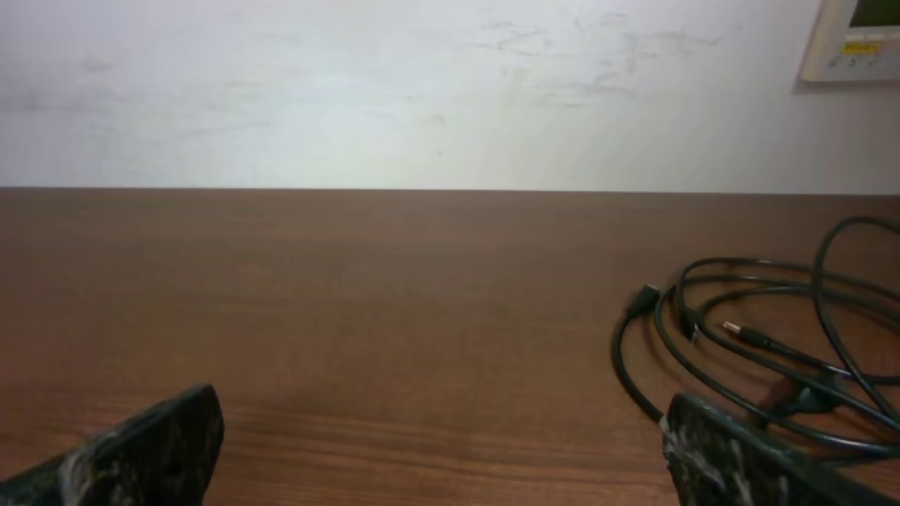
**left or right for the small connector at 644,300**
right

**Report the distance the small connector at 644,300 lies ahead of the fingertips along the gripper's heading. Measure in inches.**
11

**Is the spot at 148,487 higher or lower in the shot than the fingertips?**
lower

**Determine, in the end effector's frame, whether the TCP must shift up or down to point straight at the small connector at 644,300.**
down

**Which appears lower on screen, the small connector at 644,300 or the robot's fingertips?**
the robot's fingertips

